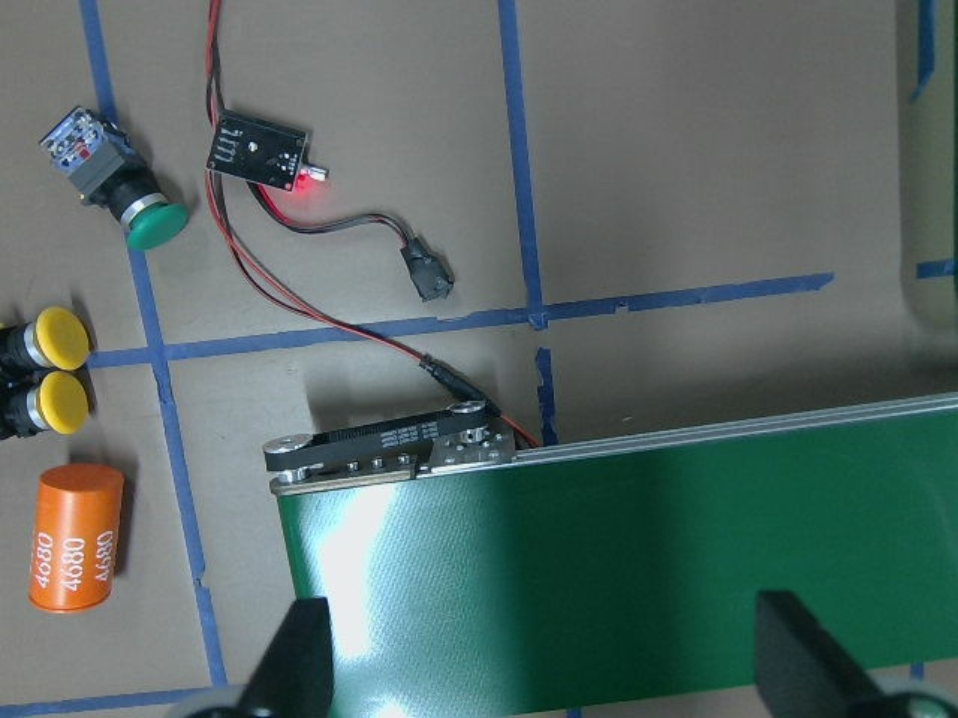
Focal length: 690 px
the yellow-capped button located at (62, 397) left-right relation to gripper: left
required vertical TCP shift to the yellow-capped button located at (62, 397), wrist frame (centimeters): up by 0.7
jaw tips to the yellow-capped button located at (62, 397) forward along the gripper's pointing direction (centimeters): 25.9
